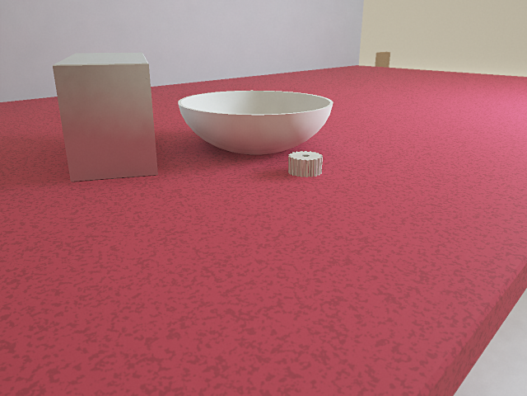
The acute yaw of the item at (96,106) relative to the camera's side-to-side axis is 74 deg.
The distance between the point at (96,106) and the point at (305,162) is 0.176 m.
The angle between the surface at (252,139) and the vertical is 37 deg.
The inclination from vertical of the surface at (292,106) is 25 deg.
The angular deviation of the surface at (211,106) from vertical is 24 deg.
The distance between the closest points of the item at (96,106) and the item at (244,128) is 0.028 m.
